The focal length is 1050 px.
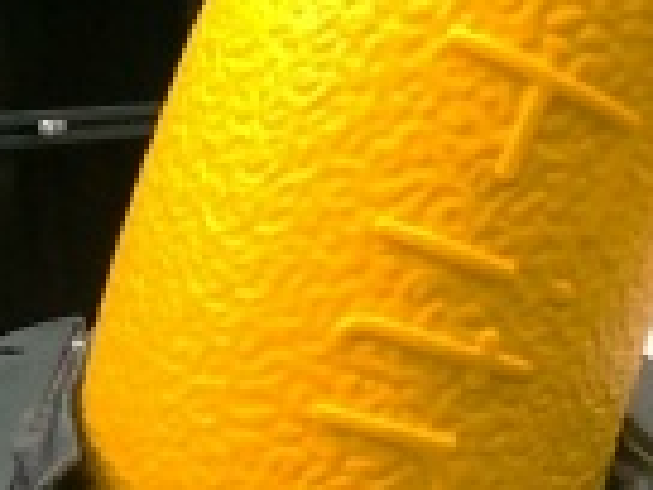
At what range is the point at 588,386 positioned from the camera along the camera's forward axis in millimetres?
74

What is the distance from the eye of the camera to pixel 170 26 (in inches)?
52.76

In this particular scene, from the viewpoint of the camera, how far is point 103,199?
4.181ft

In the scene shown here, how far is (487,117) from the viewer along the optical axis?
68 mm

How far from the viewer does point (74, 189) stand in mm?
1241

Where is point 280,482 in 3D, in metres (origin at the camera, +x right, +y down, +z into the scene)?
(-0.003, 0.016, 0.070)

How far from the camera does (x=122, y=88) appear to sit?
4.251 ft

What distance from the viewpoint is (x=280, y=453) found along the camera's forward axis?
7.0 cm

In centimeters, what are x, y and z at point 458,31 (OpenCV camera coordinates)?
(0.8, -1.3, 6.7)

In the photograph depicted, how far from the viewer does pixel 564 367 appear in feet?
0.238

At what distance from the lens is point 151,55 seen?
52.08 inches
